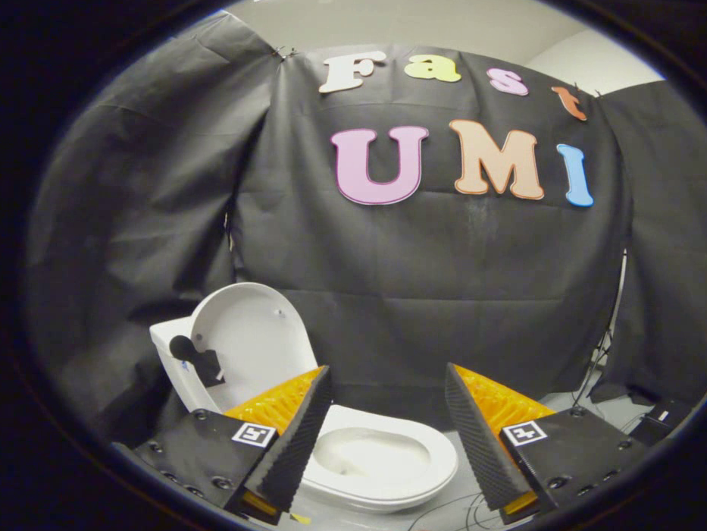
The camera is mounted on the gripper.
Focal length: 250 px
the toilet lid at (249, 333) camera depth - 18.7 inches
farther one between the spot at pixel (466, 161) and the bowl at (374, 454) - The spot at pixel (466, 161)
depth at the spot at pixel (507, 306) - 26.7 inches
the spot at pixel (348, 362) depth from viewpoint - 31.3 inches
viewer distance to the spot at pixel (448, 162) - 26.4 inches
